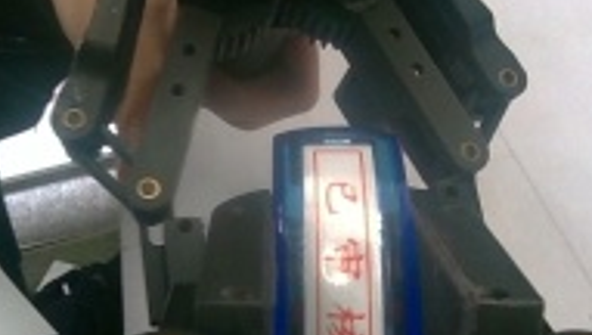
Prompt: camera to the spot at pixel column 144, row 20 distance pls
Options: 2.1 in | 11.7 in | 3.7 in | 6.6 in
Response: 6.6 in

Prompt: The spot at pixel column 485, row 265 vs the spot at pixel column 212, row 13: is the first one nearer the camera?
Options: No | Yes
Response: Yes

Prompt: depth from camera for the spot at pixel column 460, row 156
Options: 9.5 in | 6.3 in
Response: 6.3 in

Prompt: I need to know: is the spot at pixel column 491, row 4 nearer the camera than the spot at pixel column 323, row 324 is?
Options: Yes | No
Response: No

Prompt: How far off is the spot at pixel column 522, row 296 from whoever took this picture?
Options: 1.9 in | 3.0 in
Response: 3.0 in

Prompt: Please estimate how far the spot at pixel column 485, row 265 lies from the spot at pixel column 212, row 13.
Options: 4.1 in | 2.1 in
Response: 4.1 in

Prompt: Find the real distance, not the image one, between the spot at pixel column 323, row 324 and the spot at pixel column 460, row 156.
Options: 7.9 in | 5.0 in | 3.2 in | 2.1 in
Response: 3.2 in

